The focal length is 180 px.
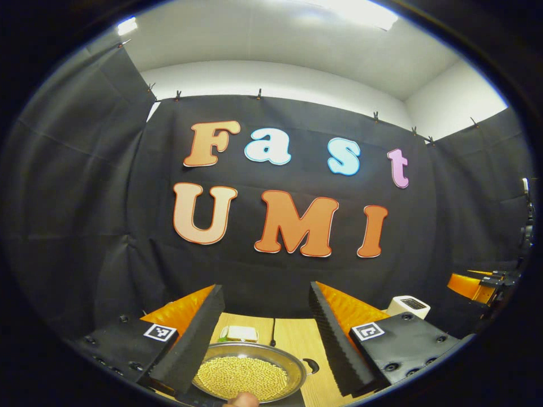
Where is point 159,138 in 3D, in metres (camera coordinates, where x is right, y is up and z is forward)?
(-0.581, 0.393, 0.761)

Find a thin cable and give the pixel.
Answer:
(273, 325)

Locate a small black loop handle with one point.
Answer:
(312,366)

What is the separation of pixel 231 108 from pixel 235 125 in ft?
0.44

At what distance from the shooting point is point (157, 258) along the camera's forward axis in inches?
28.60

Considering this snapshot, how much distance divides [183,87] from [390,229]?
1.50 meters

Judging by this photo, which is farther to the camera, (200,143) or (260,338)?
(200,143)

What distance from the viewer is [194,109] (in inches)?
30.94

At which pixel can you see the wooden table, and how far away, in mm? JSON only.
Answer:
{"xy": [297, 338], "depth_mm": 506}

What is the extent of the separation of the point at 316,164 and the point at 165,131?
0.80 m

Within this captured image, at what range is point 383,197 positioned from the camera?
727 millimetres

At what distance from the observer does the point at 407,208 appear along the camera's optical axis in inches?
27.09

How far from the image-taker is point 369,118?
813 millimetres

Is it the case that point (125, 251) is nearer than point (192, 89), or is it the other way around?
point (125, 251)

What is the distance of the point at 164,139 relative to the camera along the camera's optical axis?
0.77 m

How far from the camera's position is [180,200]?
2.441 feet

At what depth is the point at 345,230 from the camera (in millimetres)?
736

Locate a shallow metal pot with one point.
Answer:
(246, 373)

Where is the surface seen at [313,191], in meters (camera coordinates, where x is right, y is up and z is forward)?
(0.182, 0.060, 0.765)

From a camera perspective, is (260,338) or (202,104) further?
(202,104)

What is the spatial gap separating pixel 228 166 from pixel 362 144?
66.8 centimetres
